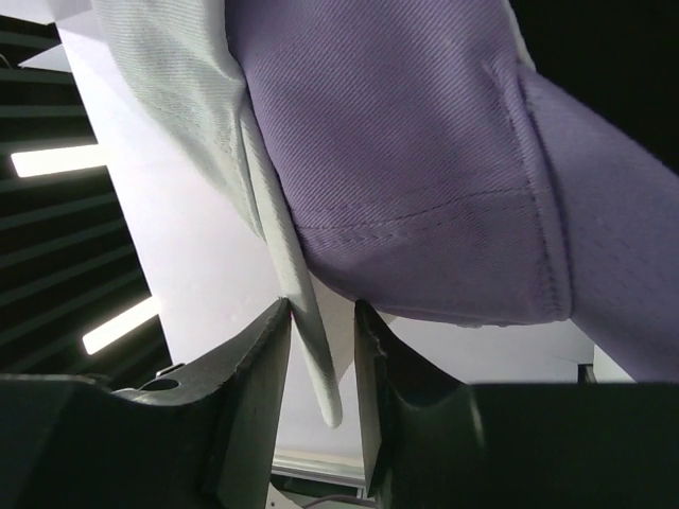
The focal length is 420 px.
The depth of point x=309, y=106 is 97 mm.
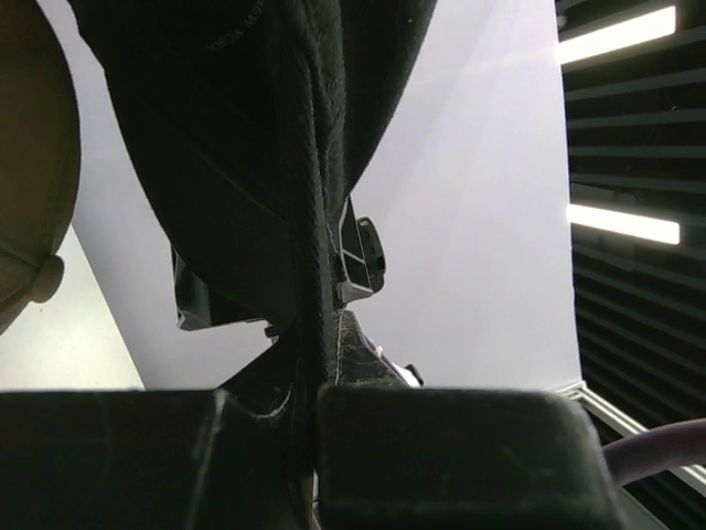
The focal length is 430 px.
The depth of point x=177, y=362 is 837 mm.
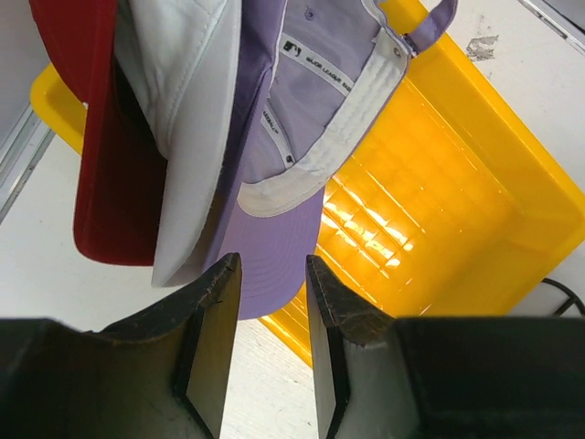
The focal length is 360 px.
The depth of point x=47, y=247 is 321 mm.
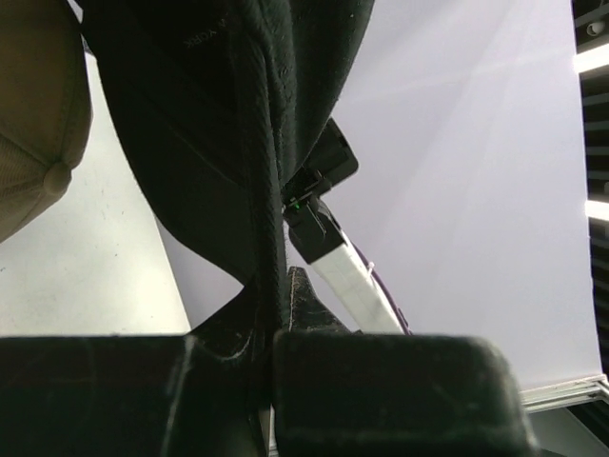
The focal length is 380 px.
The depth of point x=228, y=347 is 70 mm.
